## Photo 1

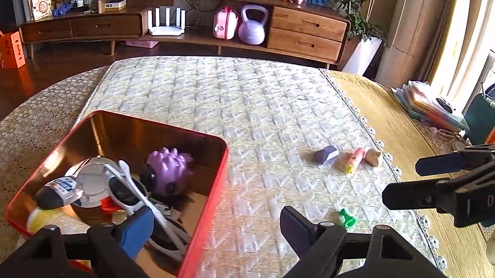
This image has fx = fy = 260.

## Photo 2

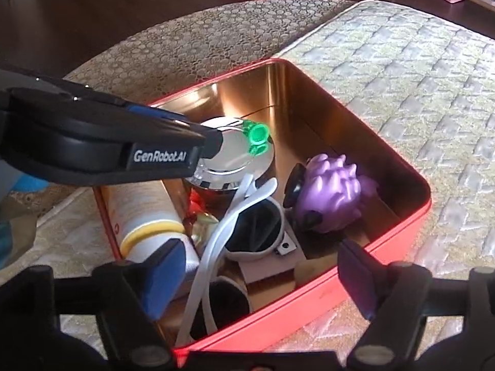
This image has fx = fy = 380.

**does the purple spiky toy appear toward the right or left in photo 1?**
Left

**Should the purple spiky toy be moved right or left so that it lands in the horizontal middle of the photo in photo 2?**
Left

